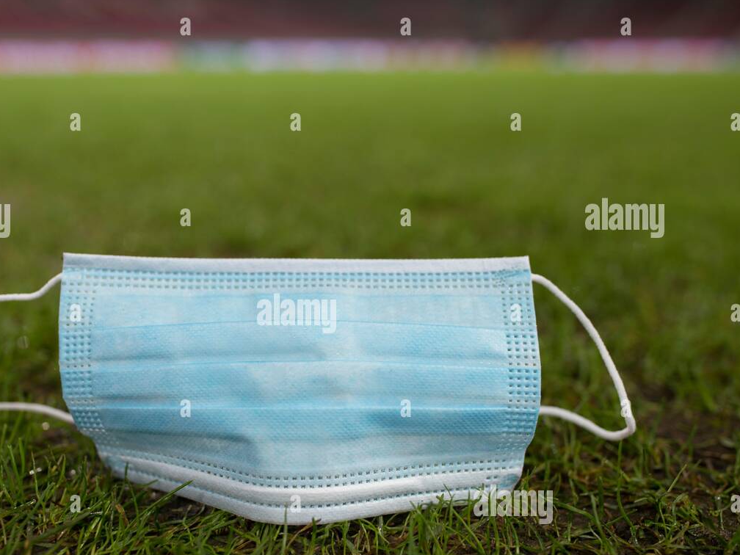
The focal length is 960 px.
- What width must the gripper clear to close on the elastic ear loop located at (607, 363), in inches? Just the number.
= 1.3
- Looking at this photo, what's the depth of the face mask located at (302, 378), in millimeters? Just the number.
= 346
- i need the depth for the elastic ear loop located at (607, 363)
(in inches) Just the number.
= 14.4
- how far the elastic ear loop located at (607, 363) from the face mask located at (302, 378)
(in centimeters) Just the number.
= 11.8
